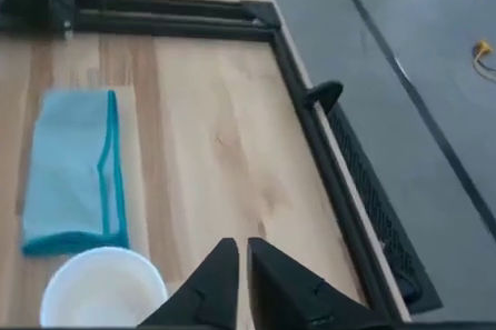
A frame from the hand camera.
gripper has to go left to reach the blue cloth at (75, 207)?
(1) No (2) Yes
2
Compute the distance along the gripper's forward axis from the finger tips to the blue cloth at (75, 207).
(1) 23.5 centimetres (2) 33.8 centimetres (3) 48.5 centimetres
1
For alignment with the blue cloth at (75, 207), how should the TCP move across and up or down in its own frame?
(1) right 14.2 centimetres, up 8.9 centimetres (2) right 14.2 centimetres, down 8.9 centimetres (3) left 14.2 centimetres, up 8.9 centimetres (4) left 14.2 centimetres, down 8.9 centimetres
4
